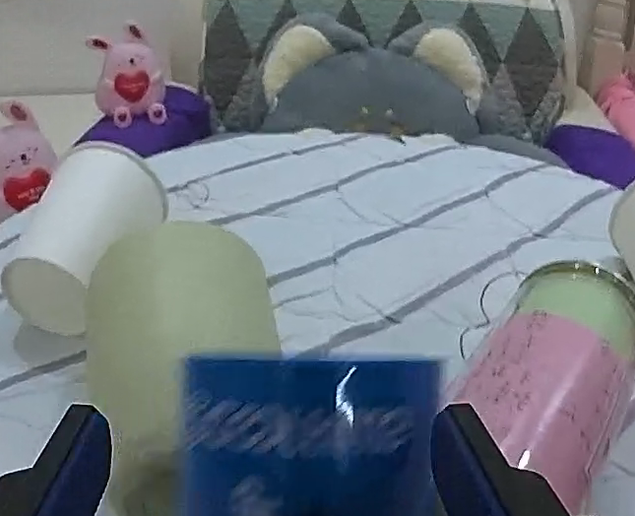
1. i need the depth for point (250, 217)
388 mm.
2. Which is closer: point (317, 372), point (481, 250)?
Point (317, 372).
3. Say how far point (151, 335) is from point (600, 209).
342 mm.
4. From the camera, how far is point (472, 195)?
422 mm.
